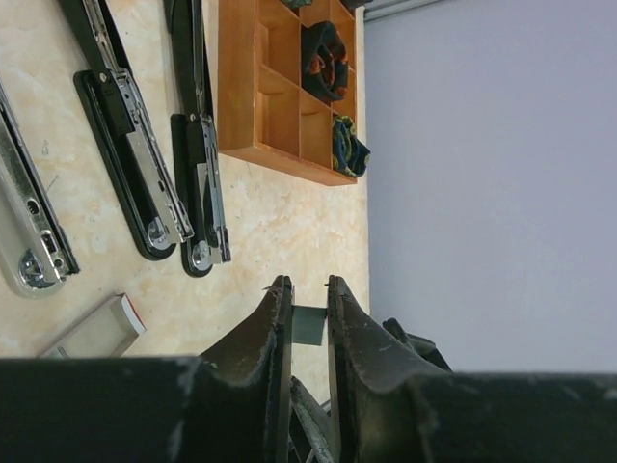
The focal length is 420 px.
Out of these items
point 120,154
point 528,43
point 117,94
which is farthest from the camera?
point 528,43

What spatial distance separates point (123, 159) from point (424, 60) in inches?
27.08

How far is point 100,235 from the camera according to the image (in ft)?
1.04

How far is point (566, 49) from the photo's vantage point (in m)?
0.70

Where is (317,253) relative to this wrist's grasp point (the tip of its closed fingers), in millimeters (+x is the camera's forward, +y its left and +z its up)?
(473, -13, -13)

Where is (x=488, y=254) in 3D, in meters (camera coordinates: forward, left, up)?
(0.768, -0.333, -0.042)

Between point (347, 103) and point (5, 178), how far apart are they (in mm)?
488

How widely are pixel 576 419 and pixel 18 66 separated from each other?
13.33 inches

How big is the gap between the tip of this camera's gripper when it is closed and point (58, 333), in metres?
0.23

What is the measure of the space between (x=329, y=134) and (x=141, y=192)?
0.29 meters

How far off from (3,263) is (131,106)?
0.454ft

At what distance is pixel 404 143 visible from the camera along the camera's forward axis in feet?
2.77

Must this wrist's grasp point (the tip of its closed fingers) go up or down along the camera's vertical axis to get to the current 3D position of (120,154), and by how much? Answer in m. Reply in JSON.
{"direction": "up", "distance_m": 0.079}

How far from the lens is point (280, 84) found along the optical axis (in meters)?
0.47

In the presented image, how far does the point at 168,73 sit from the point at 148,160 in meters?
0.10

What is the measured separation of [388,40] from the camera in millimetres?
861

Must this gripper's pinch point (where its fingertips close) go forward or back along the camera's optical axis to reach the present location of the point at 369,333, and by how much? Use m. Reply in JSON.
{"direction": "back", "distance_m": 0.057}

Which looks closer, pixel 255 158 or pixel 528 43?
pixel 255 158

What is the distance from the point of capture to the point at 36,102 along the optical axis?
0.28 metres

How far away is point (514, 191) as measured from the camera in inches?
29.31

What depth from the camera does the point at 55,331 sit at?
286mm

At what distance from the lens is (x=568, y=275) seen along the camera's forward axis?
27.70 inches

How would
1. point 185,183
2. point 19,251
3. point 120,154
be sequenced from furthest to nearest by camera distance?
point 185,183
point 120,154
point 19,251

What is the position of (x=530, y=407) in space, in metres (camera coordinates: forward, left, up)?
(0.031, -0.017, -0.013)

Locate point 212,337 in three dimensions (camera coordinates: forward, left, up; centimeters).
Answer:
(42.2, 9.7, -10.7)

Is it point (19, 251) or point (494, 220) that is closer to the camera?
point (19, 251)

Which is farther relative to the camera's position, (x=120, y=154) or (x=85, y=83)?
(x=120, y=154)
